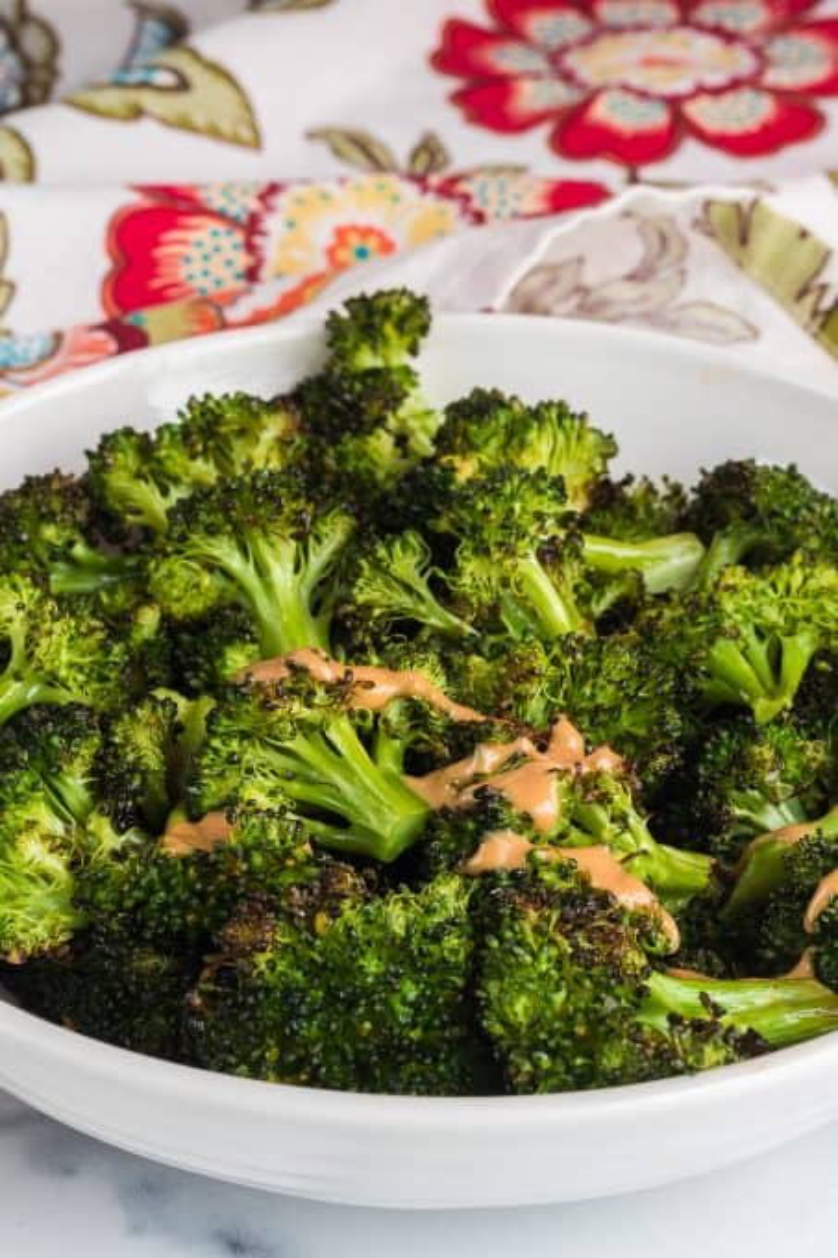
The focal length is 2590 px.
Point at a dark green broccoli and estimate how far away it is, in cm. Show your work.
Position in the image: (345, 994)
Edges: (189, 1012), (467, 979)
Size in the image = √((467 − 189)² + (1012 − 979)²) = 280 px
Real size ≈ 6.0 cm
Distance from the camera = focal length × real size / size in the image = 2590 × 6.0 / 280 = 55.5 cm
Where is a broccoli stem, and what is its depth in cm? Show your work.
Position in the image: (348, 792)
Edges: (287, 740), (411, 844)
Size in the image = √((411 − 287)² + (844 − 740)²) = 162 px
Real size ≈ 3.7 cm
Distance from the camera = focal length × real size / size in the image = 2590 × 3.7 / 162 = 59.2 cm
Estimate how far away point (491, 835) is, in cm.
57.0
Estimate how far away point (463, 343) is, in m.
0.787
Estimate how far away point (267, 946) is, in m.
0.551
